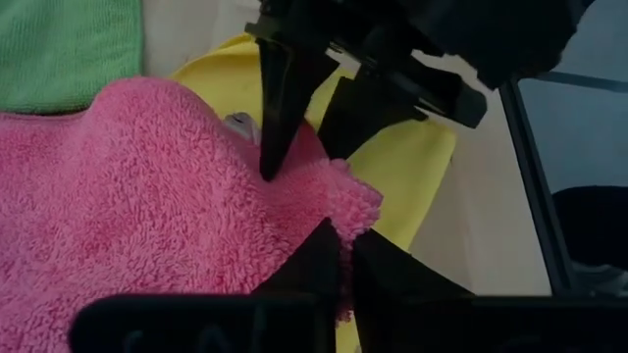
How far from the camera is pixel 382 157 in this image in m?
0.225

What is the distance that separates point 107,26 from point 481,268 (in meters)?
0.310

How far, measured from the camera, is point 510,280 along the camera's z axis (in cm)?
20.8

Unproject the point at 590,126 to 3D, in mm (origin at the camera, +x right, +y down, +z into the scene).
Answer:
(242, -47, 277)

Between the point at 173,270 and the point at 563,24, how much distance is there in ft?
0.562

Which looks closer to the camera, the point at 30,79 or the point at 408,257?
the point at 408,257

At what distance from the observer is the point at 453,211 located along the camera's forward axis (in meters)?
0.221

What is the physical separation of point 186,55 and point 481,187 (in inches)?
9.47

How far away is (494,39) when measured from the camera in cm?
10.7

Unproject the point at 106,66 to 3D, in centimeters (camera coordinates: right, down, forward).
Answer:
(-14.2, -7.7, 21.2)

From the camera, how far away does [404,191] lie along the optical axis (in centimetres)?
21.6

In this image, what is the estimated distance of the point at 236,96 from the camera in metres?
0.223

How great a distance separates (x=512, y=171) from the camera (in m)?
0.246

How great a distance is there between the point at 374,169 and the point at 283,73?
10.2 centimetres

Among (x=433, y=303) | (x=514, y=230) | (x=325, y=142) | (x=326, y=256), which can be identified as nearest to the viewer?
(x=433, y=303)

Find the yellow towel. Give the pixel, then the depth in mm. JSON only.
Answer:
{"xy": [412, 168], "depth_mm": 224}

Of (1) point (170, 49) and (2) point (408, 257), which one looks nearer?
(2) point (408, 257)

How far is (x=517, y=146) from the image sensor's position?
25.5cm
